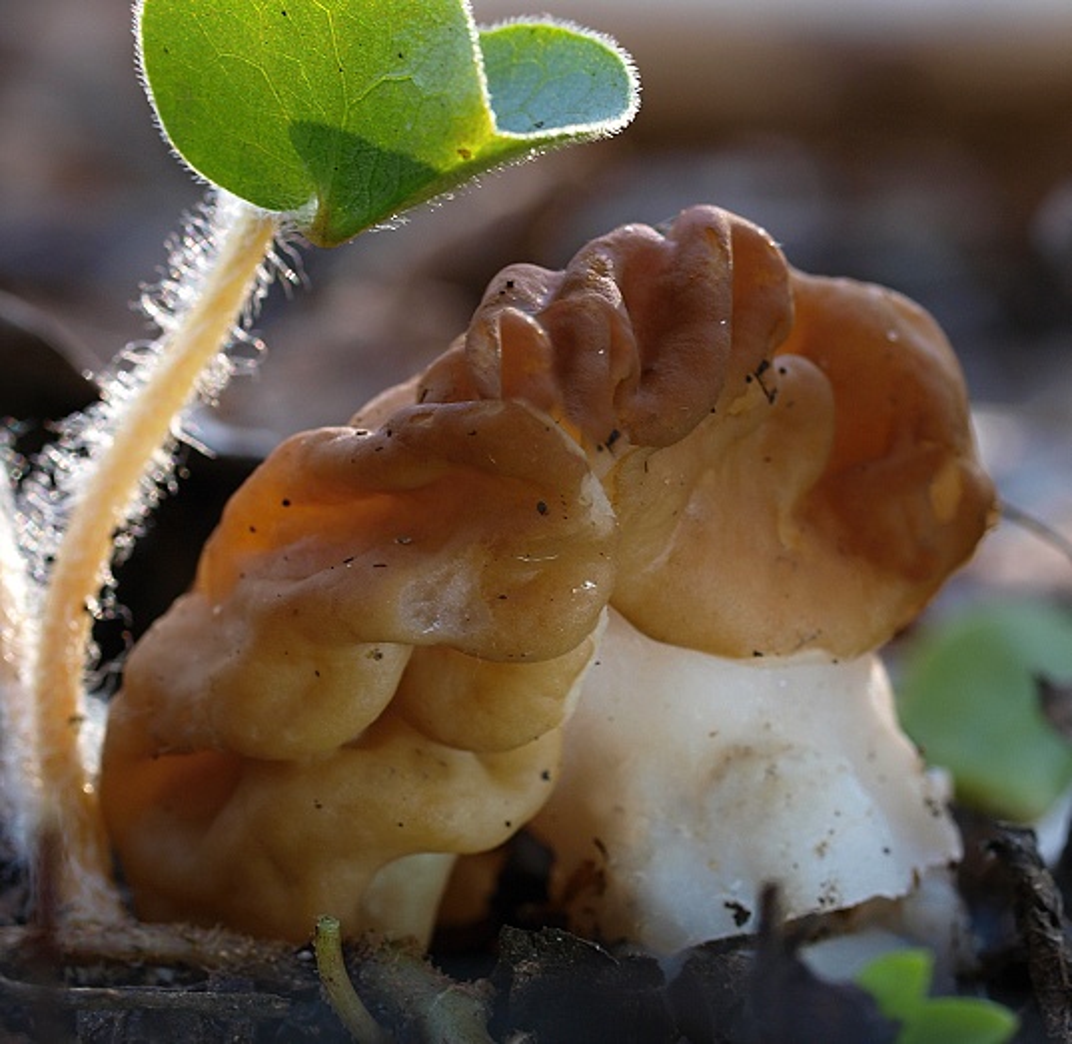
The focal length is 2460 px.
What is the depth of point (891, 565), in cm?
23.3
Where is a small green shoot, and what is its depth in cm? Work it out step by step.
Location: (931, 1011)
Edge pixels: (861, 971), (1011, 1039)
Span in pixels = √((1011 − 861)² + (1039 − 971)²) = 165 px
True span ≈ 1.4 cm
Depth = focal length × true span / span in pixels = 2460 × 1.4 / 165 = 20.9 cm
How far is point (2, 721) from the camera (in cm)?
23.4
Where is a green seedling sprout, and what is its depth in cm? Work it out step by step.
Location: (342, 985)
Edge pixels: (318, 921), (368, 1043)
Span in pixels = √((368 − 318)² + (1043 − 921)²) = 132 px
True span ≈ 1.1 cm
Depth = focal length × true span / span in pixels = 2460 × 1.1 / 132 = 20.5 cm
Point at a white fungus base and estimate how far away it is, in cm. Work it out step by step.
Location: (733, 793)
Edge pixels: (549, 801), (941, 785)
Span in pixels = √((941 − 549)² + (801 − 785)²) = 392 px
True span ≈ 3.7 cm
Depth = focal length × true span / span in pixels = 2460 × 3.7 / 392 = 23.2 cm
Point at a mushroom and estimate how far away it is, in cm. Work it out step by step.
Location: (741, 567)
Edge pixels: (711, 208), (753, 921)
Span in pixels = √((753 − 711)² + (921 − 208)²) = 714 px
True span ≈ 6.6 cm
Depth = focal length × true span / span in pixels = 2460 × 6.6 / 714 = 22.7 cm
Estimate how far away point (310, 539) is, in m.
0.212
